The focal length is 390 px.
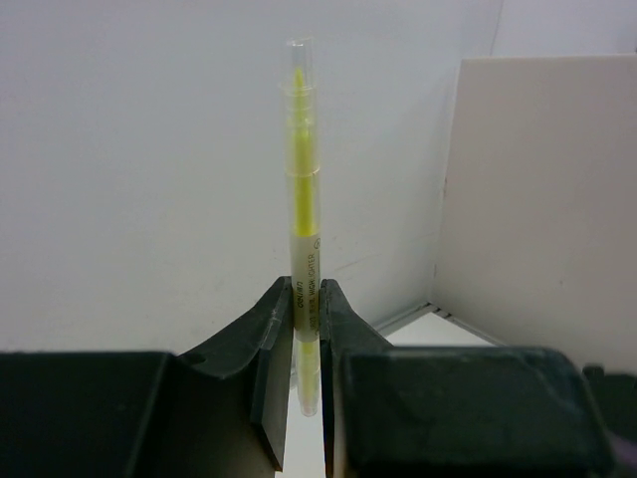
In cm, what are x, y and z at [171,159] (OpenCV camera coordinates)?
(-18.3, -10.3, 47.6)

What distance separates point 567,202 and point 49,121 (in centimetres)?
78.4

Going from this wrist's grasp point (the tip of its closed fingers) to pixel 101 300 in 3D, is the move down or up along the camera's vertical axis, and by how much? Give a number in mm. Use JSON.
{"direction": "down", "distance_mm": 52}

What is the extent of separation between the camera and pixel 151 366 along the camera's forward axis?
0.116ft

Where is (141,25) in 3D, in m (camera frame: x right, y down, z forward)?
(-0.189, -0.231, 0.407)

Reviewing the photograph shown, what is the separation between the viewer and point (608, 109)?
61.9cm

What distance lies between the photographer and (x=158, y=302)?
522 millimetres

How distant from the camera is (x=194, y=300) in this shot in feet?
1.828

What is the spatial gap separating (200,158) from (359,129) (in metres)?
0.283

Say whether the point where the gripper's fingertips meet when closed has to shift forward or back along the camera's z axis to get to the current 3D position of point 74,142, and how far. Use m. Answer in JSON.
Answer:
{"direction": "forward", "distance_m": 0.255}

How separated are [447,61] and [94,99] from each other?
0.624 meters

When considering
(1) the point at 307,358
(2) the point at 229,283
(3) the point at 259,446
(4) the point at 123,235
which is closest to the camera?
(3) the point at 259,446

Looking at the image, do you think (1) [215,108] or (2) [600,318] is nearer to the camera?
(1) [215,108]

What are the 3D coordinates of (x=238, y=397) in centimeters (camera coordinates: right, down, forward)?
(-1.2, 2.2, 5.5)

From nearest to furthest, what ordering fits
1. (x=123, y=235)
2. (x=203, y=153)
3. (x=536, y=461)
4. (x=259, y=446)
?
(x=536, y=461) → (x=259, y=446) → (x=123, y=235) → (x=203, y=153)

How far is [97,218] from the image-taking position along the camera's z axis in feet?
1.451

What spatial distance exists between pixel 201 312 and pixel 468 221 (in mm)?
592

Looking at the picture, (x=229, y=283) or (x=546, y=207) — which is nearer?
(x=229, y=283)

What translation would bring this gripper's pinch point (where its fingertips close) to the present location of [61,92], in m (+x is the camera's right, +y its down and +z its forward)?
(-0.253, -0.168, 0.234)

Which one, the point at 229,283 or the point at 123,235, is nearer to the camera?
the point at 123,235

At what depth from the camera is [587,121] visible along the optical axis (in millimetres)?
644

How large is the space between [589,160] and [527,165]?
0.334ft

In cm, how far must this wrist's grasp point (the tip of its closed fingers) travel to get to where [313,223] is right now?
4.1

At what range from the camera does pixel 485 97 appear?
2.481ft

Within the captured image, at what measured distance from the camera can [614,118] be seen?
0.616 m

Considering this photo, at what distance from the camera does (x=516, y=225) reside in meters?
0.776

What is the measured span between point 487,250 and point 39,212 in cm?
78.6
